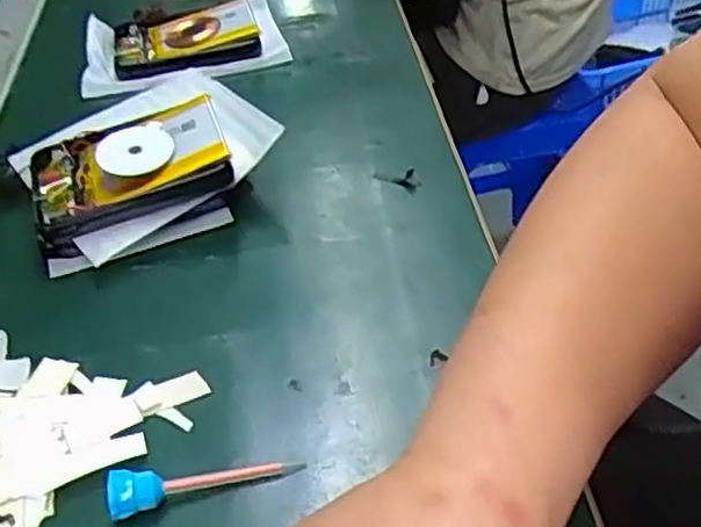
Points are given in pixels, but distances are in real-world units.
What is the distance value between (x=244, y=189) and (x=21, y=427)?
7.49 inches

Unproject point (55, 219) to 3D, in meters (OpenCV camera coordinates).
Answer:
(-0.157, -0.023, 0.419)

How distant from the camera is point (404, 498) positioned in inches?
9.12

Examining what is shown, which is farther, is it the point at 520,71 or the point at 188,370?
the point at 520,71

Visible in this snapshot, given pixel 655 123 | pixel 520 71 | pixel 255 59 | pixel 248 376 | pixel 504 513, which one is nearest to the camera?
pixel 504 513

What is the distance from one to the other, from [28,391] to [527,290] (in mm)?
223

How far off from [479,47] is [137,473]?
0.766 meters

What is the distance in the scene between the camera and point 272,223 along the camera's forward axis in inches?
17.75

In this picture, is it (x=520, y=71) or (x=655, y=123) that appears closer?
(x=655, y=123)

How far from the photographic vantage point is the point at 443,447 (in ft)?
0.804

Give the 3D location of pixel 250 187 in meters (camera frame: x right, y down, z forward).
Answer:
(-0.060, -0.045, 0.469)

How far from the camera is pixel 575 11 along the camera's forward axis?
0.939 meters

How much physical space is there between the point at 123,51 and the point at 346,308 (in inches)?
12.72

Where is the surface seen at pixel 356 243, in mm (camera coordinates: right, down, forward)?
(3, -11, 421)

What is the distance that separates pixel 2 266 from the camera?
431 millimetres

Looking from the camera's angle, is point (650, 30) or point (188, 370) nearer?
point (188, 370)

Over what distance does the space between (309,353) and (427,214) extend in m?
0.116

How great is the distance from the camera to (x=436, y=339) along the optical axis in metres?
0.367

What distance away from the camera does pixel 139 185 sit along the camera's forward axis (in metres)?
0.421

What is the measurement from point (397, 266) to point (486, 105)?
2.120 feet

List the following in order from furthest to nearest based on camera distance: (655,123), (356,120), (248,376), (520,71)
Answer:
(520,71)
(356,120)
(248,376)
(655,123)

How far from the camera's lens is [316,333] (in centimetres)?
37.6

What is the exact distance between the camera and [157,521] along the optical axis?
12.16 inches
